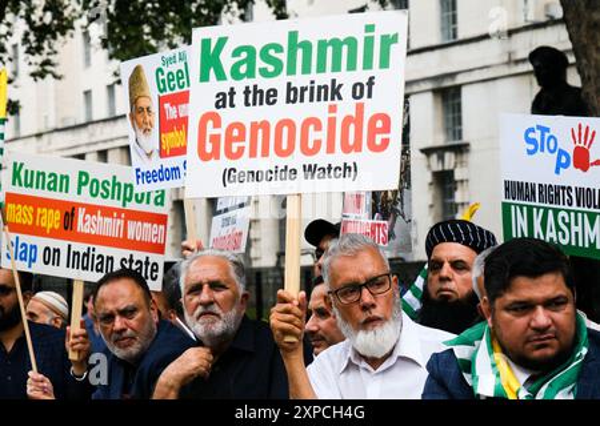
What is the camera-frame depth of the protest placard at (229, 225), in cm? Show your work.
Edge pixels: (231, 196), (231, 251)
Actual size parallel to the image plane ≈ 35.0 cm
Size in the image = 251 - 196 = 55 px
Focal length ≈ 1670 px
Distance from the camera = focal length × actual size / size in the image = 1670 × 35.0 / 55 = 1062.7 cm
